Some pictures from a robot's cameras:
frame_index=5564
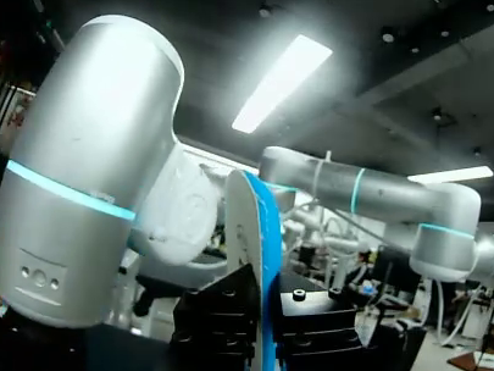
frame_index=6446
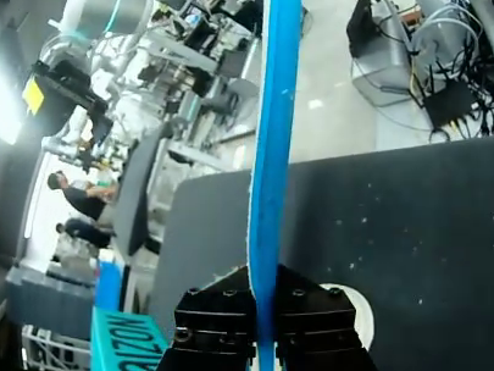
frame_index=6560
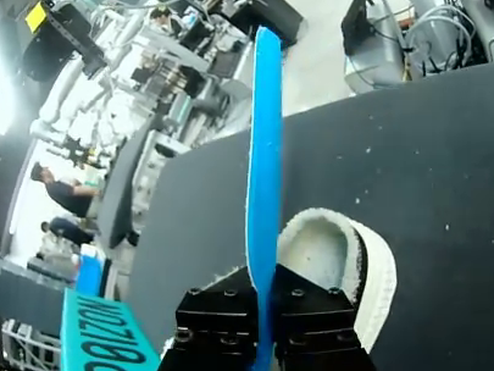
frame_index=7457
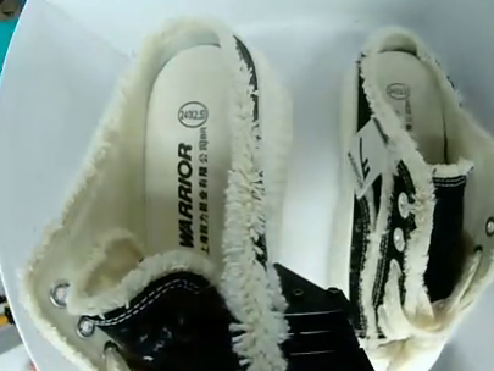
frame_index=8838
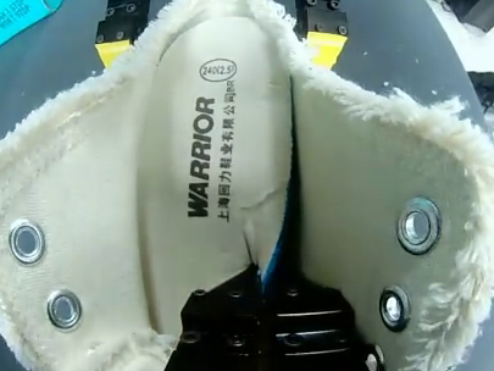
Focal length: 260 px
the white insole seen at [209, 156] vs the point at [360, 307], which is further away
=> the white insole seen at [209, 156]
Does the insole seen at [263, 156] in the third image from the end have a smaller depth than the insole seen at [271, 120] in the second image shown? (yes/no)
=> no
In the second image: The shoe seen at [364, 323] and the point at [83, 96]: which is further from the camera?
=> the point at [83, 96]
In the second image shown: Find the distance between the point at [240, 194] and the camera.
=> approx. 0.40 metres
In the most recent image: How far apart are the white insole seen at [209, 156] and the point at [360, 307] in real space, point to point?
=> approx. 0.08 metres
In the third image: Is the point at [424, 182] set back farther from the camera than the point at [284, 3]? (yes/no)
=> no
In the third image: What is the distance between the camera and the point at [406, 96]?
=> approx. 0.18 metres
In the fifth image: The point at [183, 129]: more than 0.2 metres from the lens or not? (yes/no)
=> no
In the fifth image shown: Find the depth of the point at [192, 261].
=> approx. 0.10 metres
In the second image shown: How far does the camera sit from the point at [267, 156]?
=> approx. 0.07 metres
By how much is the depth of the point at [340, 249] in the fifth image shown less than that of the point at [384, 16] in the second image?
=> 0.69 metres
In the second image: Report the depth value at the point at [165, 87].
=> approx. 3.50 metres
